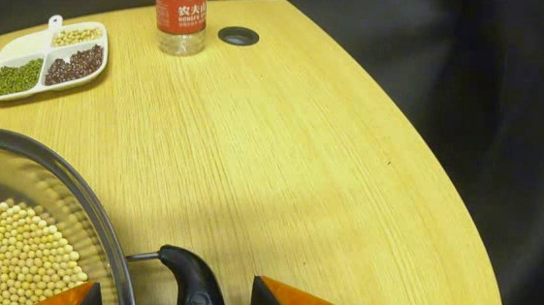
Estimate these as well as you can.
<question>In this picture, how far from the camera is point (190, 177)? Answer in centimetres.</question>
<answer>22.7 cm</answer>
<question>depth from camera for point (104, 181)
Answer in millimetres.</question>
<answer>210 mm</answer>
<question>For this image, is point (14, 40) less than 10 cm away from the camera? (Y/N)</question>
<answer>N</answer>
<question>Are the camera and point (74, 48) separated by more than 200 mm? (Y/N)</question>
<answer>Y</answer>
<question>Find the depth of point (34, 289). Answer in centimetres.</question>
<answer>13.7 cm</answer>
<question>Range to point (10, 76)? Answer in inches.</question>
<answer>10.2 in</answer>
